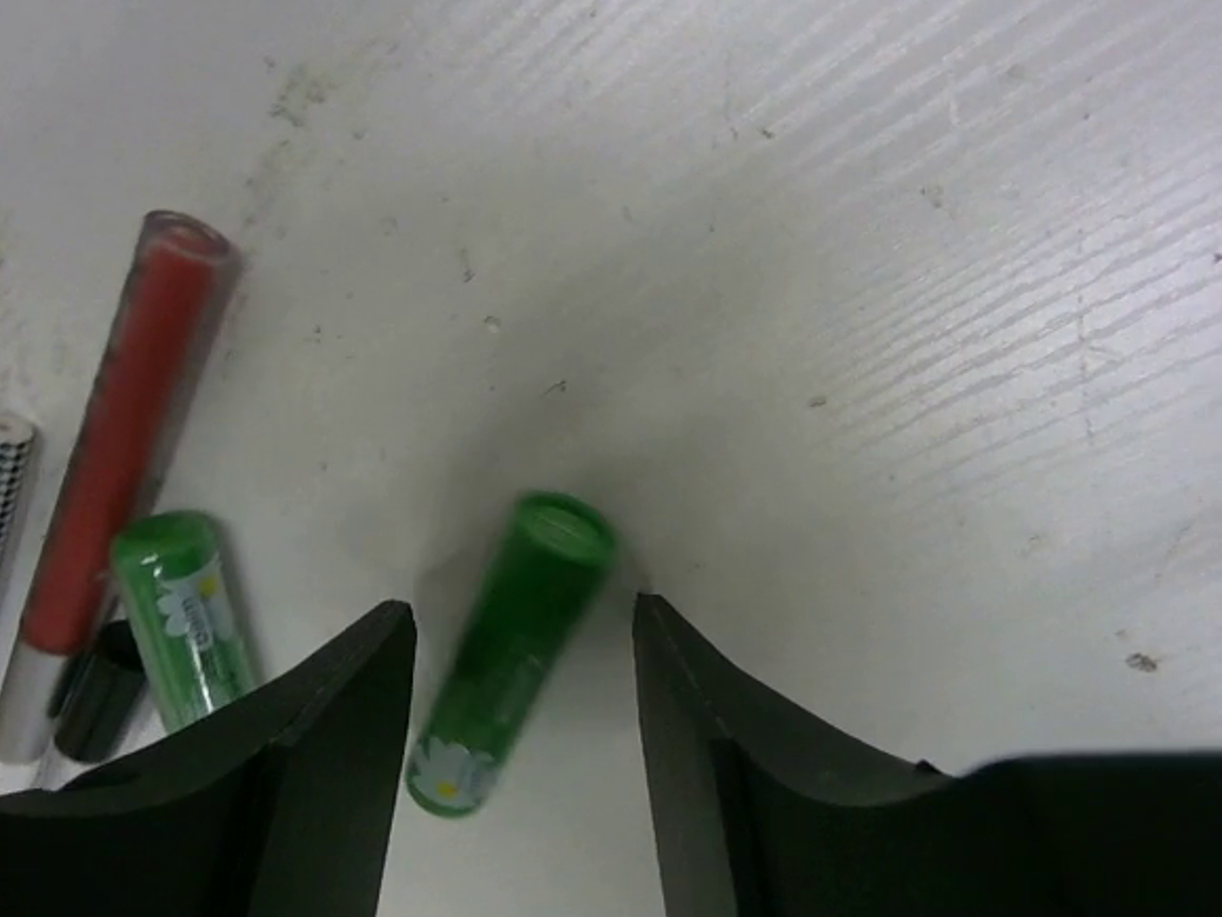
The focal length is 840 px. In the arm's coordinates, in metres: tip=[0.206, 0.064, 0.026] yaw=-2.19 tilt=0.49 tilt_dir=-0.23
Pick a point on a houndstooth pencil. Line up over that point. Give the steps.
Houndstooth pencil: pixel (3, 443)
Where the gripper would land: (522, 615)
Offset right in the image ≈ -0.099 m
Offset up in the image ≈ 0.028 m
Image right, in the arm's axes = (cos(yaw), sin(yaw)) = (cos(-2.19), sin(-2.19)) = (-0.580, -0.814)
Image up, in the arm's axes = (-sin(yaw), cos(yaw)) = (0.814, -0.580)
Move = offset right × image right + offset up × image up = -0.099 × (-0.580, -0.814) + 0.028 × (0.814, -0.580) = (0.080, 0.064) m
Target = tip + move = (0.206, 0.064) + (0.080, 0.064) = (0.286, 0.128) m
Distance to move = √(0.080² + 0.064²) = 0.102 m
Already lined up (within 0.02 m)? 0.102 ≥ 0.02, so no
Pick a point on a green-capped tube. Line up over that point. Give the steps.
Green-capped tube: pixel (559, 549)
Where the gripper would land: (522, 615)
Offset right in the image ≈ 0.008 m
Offset up in the image ≈ 0.017 m
Image right, in the arm's axes = (cos(yaw), sin(yaw)) = (cos(-2.19), sin(-2.19)) = (-0.580, -0.814)
Image up, in the arm's axes = (-sin(yaw), cos(yaw)) = (0.814, -0.580)
Move = offset right × image right + offset up × image up = 0.008 × (-0.580, -0.814) + 0.017 × (0.814, -0.580) = (0.009, -0.016) m
Target = tip + move = (0.206, 0.064) + (0.009, -0.016) = (0.215, 0.048) m
Distance to move = √(0.009² + (-0.016)²) = 0.018 m
Already lined up (within 0.02 m)? 0.018 < 0.02, so yes
